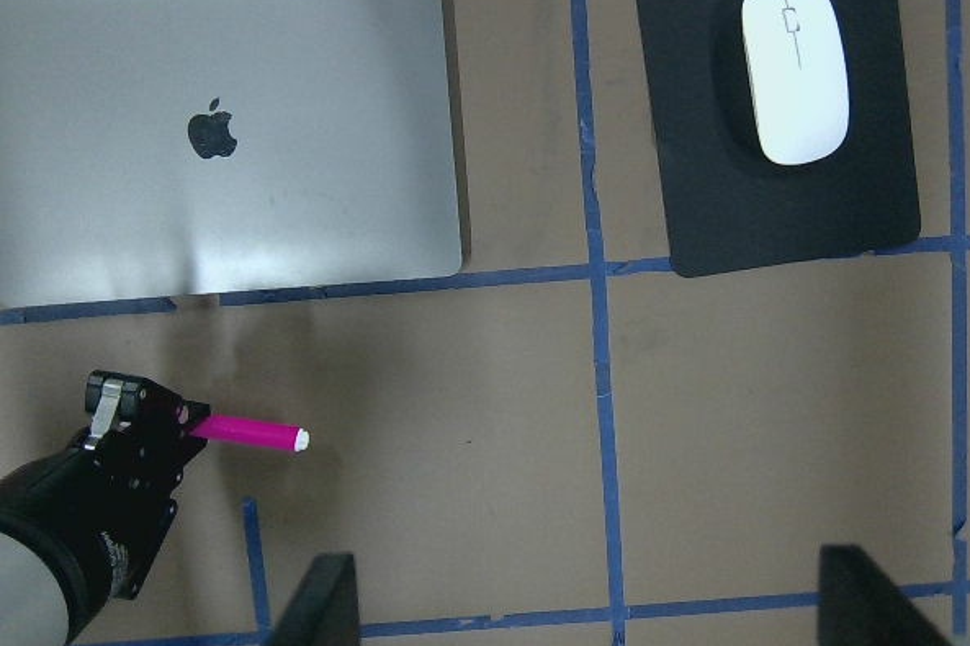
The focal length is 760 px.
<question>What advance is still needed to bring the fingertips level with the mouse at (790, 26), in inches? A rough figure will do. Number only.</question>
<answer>13</answer>
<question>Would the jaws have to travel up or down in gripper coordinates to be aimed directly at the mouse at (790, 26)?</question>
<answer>up</answer>
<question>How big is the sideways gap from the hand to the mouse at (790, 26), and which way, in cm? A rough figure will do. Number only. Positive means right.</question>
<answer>+15</answer>
